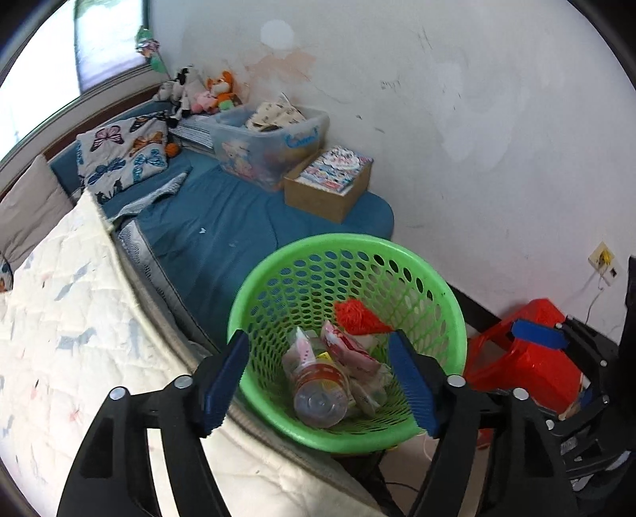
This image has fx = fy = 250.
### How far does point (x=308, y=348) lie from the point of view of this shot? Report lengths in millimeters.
Approximately 342 mm.

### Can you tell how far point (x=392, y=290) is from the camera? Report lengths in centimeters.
Close to 36.2 cm.

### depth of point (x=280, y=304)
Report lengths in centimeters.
Looks like 35.2 cm.

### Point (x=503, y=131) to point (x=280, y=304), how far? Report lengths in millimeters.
Best guess: 717 mm.

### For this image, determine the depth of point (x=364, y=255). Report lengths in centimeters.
35.2 cm.

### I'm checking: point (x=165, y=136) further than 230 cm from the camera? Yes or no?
No.

